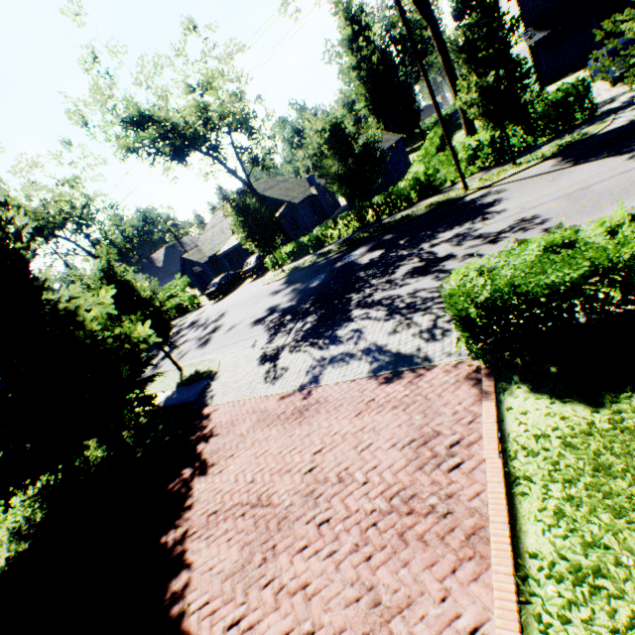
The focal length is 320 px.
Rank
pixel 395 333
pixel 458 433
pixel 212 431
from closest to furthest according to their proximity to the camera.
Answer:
pixel 458 433 < pixel 395 333 < pixel 212 431

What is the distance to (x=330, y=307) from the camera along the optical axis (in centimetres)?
1272

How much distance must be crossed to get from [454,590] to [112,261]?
15.6 meters

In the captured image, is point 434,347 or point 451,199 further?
point 451,199

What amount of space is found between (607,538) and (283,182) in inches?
1588

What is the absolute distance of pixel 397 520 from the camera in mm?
4043

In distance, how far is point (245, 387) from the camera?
34.8 feet

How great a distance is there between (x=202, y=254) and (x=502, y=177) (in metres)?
36.2

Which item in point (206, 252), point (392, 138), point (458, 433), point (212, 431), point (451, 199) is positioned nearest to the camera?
point (458, 433)

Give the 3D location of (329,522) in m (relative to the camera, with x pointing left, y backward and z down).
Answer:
(-0.18, -4.50, 2.90)

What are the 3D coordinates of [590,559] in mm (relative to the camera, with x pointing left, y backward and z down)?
(-2403, -2791, 2124)

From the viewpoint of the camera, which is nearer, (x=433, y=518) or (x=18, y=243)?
(x=433, y=518)

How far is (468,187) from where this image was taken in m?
16.3

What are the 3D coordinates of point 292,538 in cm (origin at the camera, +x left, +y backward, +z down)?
(36, -456, 317)

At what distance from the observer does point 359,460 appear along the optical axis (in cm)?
529

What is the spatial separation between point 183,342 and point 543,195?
21.3 meters

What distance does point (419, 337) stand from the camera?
25.3 feet

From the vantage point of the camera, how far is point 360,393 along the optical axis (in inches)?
280

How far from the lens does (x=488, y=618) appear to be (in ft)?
9.25

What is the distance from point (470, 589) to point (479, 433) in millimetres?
2042

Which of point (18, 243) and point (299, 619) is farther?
point (18, 243)

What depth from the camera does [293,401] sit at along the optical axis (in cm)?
831

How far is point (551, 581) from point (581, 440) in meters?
1.78
